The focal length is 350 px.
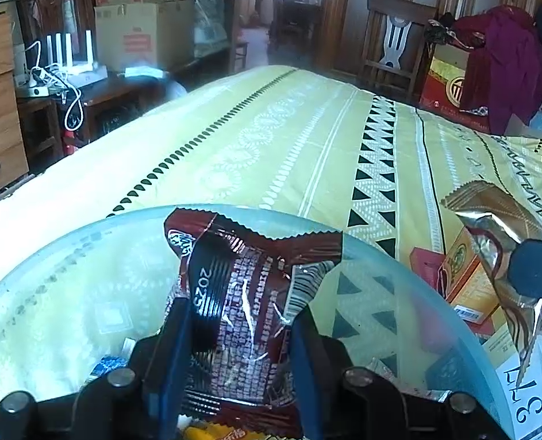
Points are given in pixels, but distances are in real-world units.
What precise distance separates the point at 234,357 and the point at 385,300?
0.725 feet

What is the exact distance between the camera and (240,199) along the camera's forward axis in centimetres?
52.2

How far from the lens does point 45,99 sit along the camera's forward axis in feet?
3.211

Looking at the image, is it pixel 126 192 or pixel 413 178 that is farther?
pixel 413 178

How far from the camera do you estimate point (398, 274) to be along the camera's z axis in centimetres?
28.0

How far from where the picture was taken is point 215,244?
121mm

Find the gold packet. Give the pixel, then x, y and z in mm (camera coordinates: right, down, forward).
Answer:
(494,228), at (78, 3, 105)

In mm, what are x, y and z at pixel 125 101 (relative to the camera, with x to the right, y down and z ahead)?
(-581, -484, 1285)

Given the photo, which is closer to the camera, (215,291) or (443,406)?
(443,406)

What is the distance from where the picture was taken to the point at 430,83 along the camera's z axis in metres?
1.572

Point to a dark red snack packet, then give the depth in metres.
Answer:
(246, 286), 0.112 metres

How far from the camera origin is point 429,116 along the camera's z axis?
1.138 m

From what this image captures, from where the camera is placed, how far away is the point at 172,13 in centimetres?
136.2

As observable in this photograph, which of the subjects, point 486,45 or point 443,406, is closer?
point 443,406

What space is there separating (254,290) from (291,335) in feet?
0.062

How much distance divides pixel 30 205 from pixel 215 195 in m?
0.273

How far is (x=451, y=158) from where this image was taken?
853mm

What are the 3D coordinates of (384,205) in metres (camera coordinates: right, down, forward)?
(0.197, -0.025, 0.591)

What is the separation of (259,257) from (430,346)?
0.218m

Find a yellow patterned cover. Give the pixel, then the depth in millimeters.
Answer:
(298, 147), 699 millimeters
